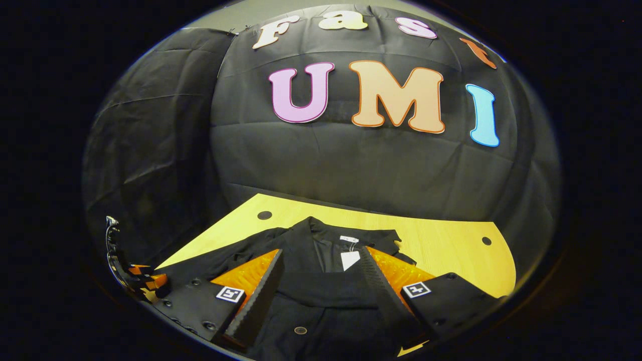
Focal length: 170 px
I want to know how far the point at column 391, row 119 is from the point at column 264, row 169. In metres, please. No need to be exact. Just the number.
0.62

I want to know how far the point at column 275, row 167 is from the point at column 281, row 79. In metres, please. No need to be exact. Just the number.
0.47

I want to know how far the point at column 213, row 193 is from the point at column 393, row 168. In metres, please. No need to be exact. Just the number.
1.04

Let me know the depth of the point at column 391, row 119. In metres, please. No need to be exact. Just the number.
0.48

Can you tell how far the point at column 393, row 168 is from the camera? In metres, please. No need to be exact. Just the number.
0.56

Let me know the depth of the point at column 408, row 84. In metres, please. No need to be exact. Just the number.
0.39

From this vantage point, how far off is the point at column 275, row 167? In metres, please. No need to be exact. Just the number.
0.75

